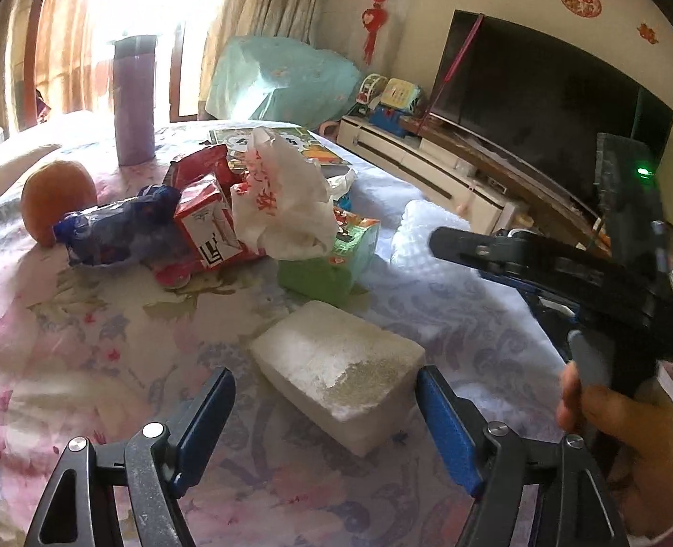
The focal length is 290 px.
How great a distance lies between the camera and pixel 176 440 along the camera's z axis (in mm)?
64

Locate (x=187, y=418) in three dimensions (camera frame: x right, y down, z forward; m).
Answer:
(-0.045, 0.044, 0.074)

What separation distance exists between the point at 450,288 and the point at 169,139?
475 mm

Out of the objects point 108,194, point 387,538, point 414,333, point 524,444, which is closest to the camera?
point 524,444

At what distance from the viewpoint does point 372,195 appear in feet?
1.153

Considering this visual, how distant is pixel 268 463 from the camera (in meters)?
0.114

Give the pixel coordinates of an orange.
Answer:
(57,199)

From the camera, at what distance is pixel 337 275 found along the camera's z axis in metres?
0.188

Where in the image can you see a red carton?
(207,227)

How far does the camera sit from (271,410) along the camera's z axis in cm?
13.7

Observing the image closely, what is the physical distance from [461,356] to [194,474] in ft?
0.590

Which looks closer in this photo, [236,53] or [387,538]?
[387,538]

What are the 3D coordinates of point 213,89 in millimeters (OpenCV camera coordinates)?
(-829, -1300, 1636)

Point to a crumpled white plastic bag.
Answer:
(283, 206)

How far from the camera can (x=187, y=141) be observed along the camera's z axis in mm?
397

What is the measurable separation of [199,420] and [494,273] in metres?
0.160

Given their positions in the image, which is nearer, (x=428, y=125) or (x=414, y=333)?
(x=414, y=333)

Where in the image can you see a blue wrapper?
[117,227]

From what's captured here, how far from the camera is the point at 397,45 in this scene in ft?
4.706

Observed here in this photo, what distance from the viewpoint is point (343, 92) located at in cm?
152.6

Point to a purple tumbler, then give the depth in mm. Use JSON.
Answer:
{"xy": [133, 101], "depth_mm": 240}

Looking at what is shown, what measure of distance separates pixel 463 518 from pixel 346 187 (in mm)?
307

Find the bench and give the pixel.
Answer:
(60, 329)
